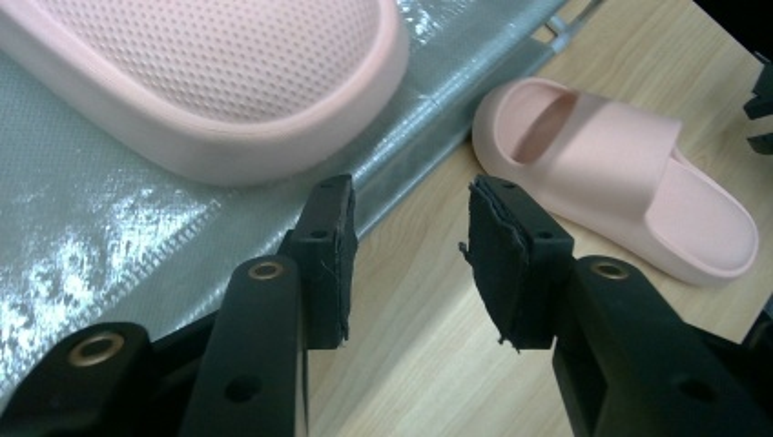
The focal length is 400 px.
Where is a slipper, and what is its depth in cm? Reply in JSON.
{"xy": [586, 150], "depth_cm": 27.6}
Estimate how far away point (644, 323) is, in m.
0.061
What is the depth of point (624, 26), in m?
0.393
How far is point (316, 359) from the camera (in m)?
0.279
